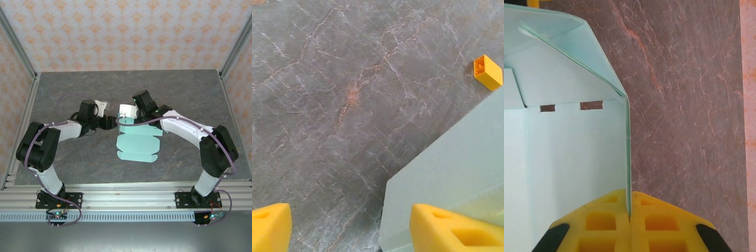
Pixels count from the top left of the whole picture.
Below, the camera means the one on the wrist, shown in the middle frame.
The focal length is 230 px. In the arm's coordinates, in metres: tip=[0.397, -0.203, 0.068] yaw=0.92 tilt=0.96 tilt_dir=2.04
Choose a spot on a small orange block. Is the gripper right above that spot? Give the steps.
Small orange block: pixel (488, 72)
Going straight down, the gripper lands at: (302, 215)
Gap right in the picture ≈ 0.227 m
Gap up in the picture ≈ 0.171 m
Picture right, in the arm's axes = (cos(yaw), sin(yaw)) = (cos(0.92), sin(0.92)) = (0.606, 0.796)
Picture up, in the arm's axes = (-sin(yaw), cos(yaw)) = (-0.796, 0.606)
Move = gap right × picture right + gap up × picture up = 0.227 × (0.606, 0.796) + 0.171 × (-0.796, 0.606) = (0.001, 0.284) m
Target = tip + move = (0.397, -0.203) + (0.001, 0.284) = (0.398, 0.081) m
Length of the move = √(0.001² + 0.284²) = 0.284 m
Lined up (within 0.02 m)? 0.284 ≥ 0.02, so no
